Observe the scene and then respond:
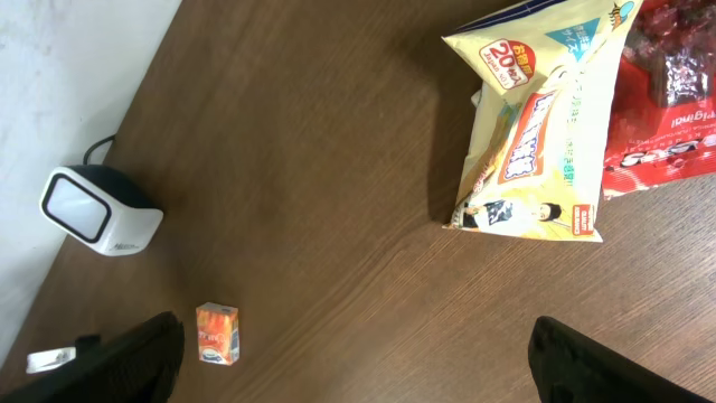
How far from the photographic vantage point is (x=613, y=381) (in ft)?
0.214

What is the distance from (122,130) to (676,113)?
2.091 feet

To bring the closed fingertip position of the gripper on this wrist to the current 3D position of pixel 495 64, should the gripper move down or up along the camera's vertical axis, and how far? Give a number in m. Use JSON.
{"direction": "up", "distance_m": 0.133}

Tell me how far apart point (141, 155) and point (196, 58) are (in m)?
0.166

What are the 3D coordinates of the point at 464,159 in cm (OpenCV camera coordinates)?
(11.0, -4.1, 36.2)

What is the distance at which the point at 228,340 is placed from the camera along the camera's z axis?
18.92 inches

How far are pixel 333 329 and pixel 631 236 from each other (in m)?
0.319

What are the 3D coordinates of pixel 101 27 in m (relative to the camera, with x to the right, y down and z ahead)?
(-0.295, -0.201, 0.418)

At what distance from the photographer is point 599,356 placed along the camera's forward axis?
0.070 m

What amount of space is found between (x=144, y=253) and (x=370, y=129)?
396 millimetres

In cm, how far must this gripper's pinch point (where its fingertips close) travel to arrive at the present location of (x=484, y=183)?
23.8

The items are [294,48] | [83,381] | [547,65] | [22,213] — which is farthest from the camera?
[22,213]

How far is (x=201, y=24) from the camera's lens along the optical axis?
46.0 centimetres

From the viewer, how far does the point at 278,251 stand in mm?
454

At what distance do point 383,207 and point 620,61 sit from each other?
0.242 metres

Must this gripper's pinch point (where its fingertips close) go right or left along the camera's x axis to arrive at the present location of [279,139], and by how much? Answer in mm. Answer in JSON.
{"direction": "left", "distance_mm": 91}

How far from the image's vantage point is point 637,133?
0.280 m

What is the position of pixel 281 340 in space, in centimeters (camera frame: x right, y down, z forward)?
(-9.4, 18.1, 46.6)

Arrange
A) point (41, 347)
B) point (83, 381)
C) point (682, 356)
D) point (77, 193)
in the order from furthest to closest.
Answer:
point (41, 347) → point (77, 193) → point (682, 356) → point (83, 381)

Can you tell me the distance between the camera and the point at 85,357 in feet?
0.225

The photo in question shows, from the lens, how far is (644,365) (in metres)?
0.325

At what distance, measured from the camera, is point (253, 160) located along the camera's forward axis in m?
0.453

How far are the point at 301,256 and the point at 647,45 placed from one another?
0.380 meters

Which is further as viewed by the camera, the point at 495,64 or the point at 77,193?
the point at 77,193

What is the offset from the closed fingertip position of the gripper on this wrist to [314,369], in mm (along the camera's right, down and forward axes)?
(-50, 177, 358)

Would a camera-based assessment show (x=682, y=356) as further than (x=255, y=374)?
No
